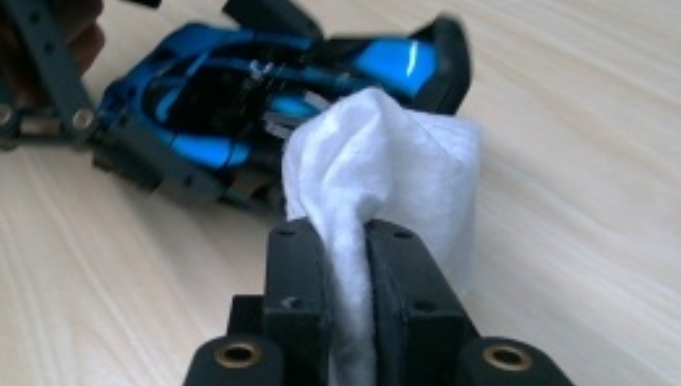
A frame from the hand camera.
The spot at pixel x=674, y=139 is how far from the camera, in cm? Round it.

Around 21 centimetres

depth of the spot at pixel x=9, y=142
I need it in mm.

Around 161 millimetres

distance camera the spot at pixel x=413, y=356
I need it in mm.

Around 72 millimetres

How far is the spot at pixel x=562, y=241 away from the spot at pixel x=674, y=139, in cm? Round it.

Around 6 centimetres

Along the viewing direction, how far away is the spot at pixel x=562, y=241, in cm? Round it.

Around 19 centimetres

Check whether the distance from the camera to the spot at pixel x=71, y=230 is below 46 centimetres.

Yep

